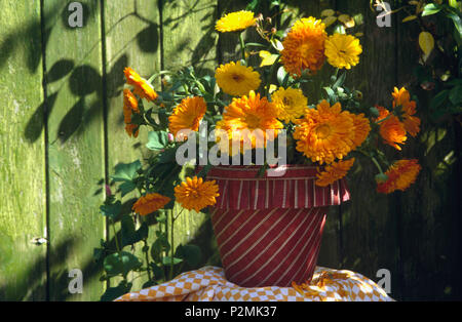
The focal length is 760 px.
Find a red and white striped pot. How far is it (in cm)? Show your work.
Pixel: (270, 223)
Edge pixels: (226, 277), (315, 167)
Size in pixels = √((315 - 226)² + (277 - 167)²) = 141 px
Physical size ≈ 15.6 cm
Depth = focal length · physical size / size in pixels = 760 · 15.6 / 141 = 84.1 cm
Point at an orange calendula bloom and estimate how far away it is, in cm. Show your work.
Pixel: (249, 120)
Edge pixels: (217, 132), (277, 111)
Size in pixels = √((277 - 217)² + (132 - 111)²) = 64 px
Physical size ≈ 6.6 cm
Depth = focal length · physical size / size in pixels = 760 · 6.6 / 64 = 78.4 cm
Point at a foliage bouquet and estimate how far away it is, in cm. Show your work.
Pixel: (248, 139)
Edge pixels: (98, 250), (406, 90)
Size in pixels = √((406 - 98)² + (250 - 90)²) = 347 px
Physical size ≈ 38.2 cm
Depth = focal length · physical size / size in pixels = 760 · 38.2 / 347 = 83.7 cm
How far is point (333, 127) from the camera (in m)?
0.796
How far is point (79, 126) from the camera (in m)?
0.980
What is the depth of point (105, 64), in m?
0.987
